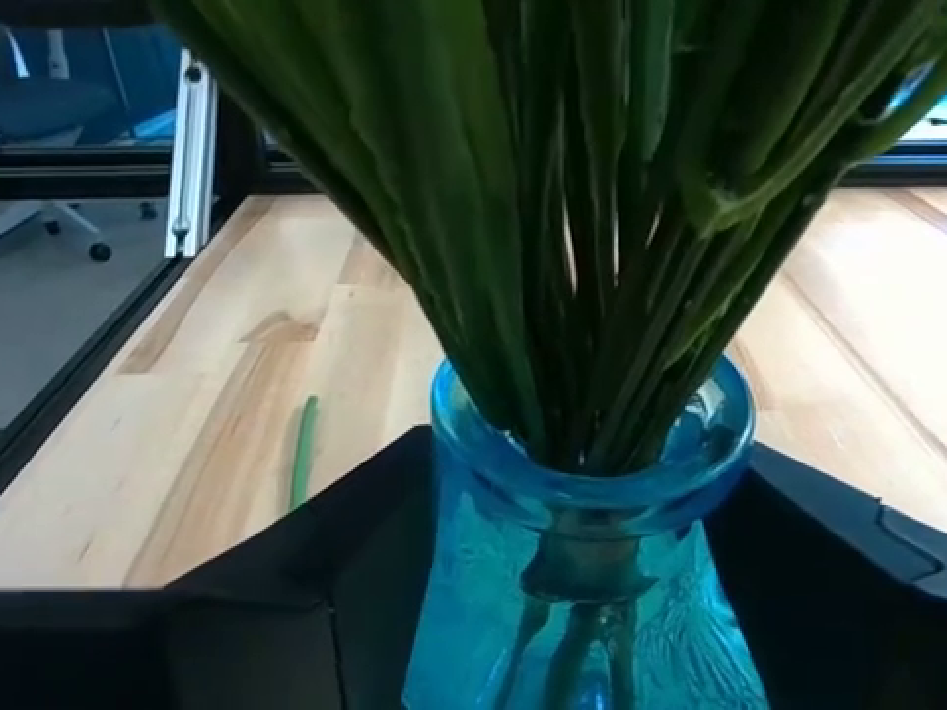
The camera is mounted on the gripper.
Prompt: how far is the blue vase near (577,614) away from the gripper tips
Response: 1.0 inches

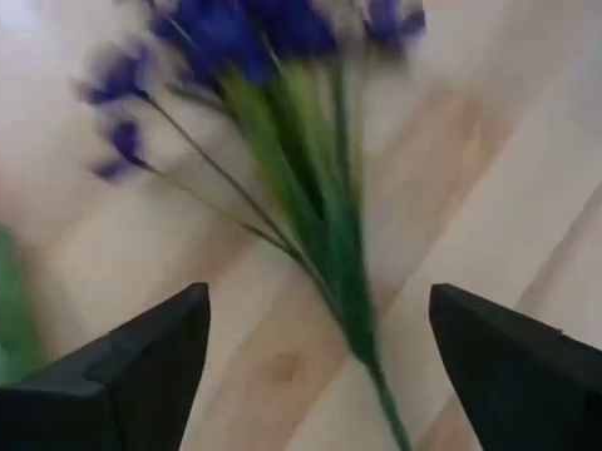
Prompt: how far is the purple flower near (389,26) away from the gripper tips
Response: 5.2 inches

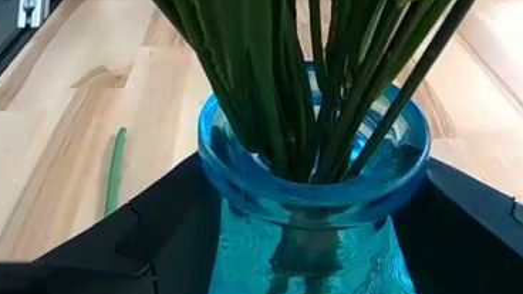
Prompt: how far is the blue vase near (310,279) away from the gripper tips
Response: 1.0 inches

